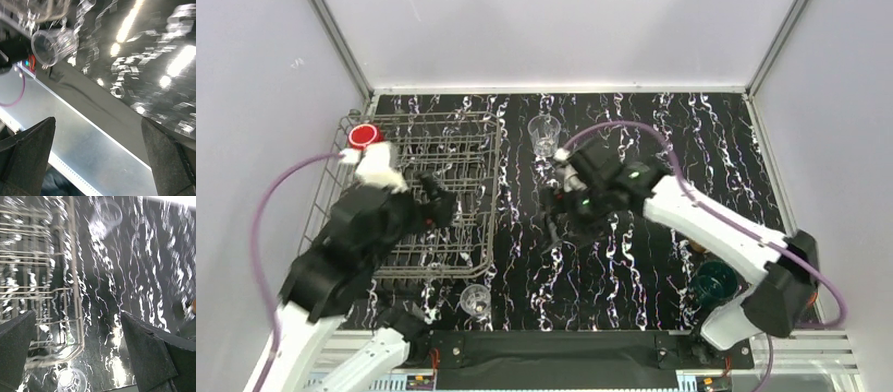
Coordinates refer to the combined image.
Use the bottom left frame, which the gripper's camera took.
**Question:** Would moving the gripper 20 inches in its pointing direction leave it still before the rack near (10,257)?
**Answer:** no

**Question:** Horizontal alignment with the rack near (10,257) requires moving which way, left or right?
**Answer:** Left, that's it.

